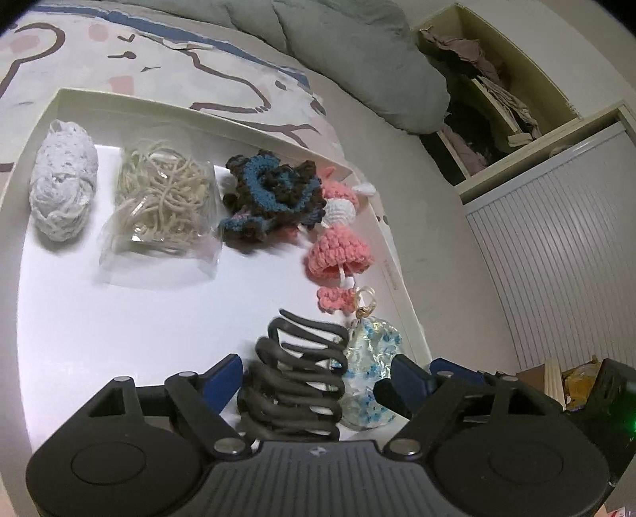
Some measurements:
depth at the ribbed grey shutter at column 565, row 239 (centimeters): 72
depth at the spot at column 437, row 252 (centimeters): 60
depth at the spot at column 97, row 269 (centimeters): 14
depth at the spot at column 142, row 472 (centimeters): 5
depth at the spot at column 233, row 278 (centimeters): 21
